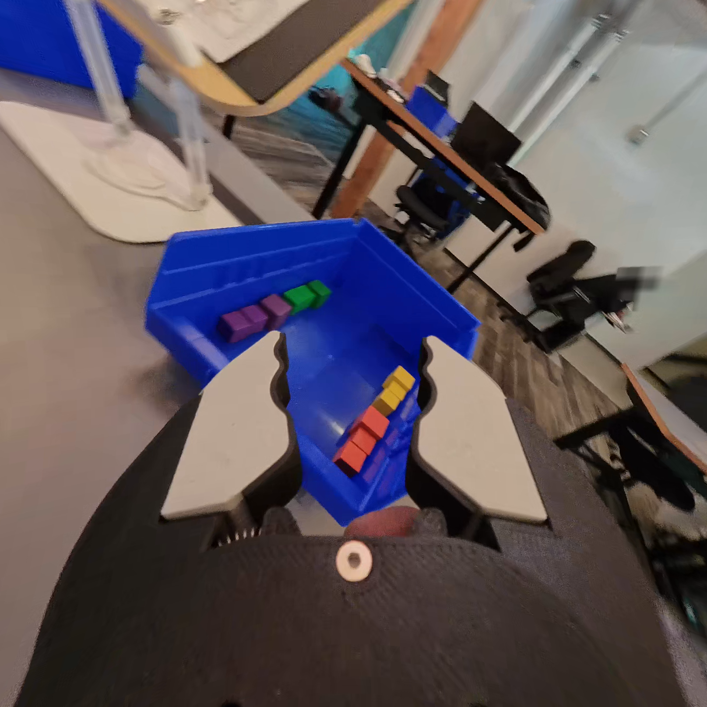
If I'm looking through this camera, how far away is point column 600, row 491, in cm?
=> It's 213.8 cm away.
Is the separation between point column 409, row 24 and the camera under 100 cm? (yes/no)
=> no
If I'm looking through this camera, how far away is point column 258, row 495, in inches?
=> Estimated at 2.6 in.
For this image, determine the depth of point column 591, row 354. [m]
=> I'd say 4.256 m.
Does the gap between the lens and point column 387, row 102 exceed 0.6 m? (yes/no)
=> yes
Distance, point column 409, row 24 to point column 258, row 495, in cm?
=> roughly 450.6 cm
